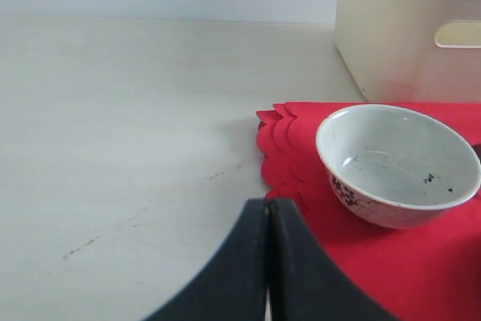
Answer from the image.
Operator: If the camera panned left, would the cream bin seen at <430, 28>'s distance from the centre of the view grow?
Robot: yes
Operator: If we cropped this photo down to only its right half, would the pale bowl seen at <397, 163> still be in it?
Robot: yes
